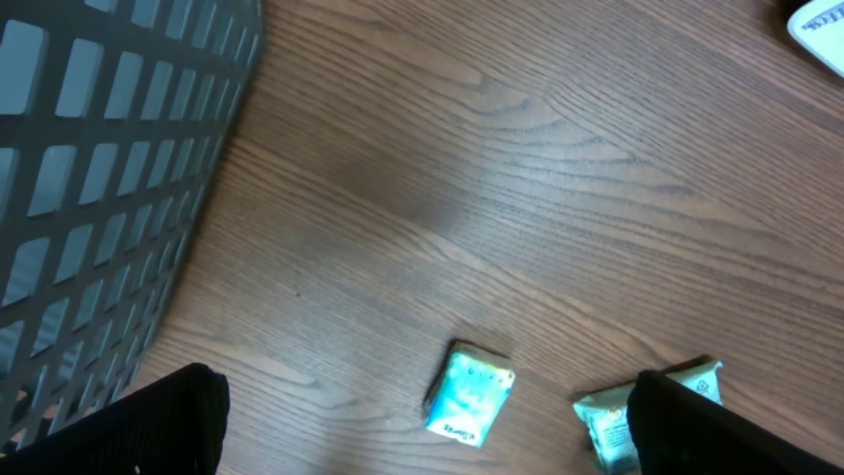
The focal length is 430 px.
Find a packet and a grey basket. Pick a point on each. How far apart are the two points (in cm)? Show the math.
Packet: at (470, 391), depth ≈ 33.8 cm
Grey basket: at (127, 70), depth ≈ 15.8 cm
Offset across the image ≈ 23.5 cm
Depth offset = 33.8 - 15.8 = 18.0 cm
Distance = √(offset across the image² + depth offset²) = √(23.5² + 18.0²) = 29.6 cm
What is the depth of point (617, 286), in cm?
34.8
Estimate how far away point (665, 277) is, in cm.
34.6
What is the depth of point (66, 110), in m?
0.14
